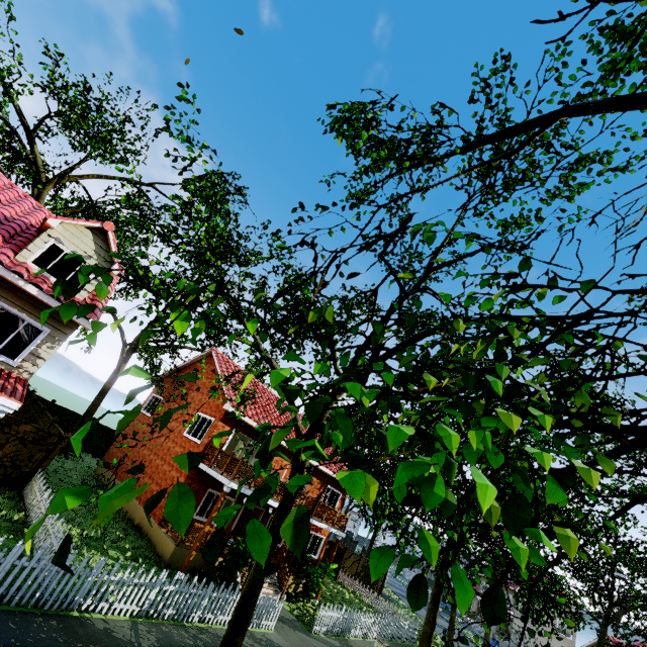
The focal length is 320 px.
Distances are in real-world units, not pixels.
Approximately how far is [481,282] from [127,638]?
467 inches

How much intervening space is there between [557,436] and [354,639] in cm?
2080

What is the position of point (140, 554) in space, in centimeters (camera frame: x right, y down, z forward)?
(-734, 924, 1294)

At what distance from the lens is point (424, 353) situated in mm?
2850

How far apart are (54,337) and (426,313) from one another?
13.7 meters

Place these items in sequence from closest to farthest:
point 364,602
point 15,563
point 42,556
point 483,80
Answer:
point 483,80, point 15,563, point 42,556, point 364,602

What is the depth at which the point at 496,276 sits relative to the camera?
2.38 meters

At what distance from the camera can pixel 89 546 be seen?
11508mm

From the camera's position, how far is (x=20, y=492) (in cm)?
1257

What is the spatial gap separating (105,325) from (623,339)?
3.29 metres

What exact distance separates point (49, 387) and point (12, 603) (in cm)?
8436

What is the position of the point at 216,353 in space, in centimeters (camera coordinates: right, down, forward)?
(-709, 198, 2150)

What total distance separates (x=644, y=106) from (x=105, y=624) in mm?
14867

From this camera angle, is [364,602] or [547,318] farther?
[364,602]

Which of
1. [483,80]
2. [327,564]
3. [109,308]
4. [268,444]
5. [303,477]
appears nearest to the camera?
[303,477]

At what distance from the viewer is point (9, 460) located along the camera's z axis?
1245 cm

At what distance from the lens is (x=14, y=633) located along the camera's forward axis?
6707mm

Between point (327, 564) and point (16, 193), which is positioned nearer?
point (16, 193)

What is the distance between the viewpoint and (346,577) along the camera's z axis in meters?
27.3

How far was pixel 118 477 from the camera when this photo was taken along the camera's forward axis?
62.4 ft

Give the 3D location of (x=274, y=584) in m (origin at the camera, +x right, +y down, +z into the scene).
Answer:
(-2.47, 13.16, 16.30)

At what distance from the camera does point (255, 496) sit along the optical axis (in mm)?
1007

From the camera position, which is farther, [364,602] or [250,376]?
[364,602]
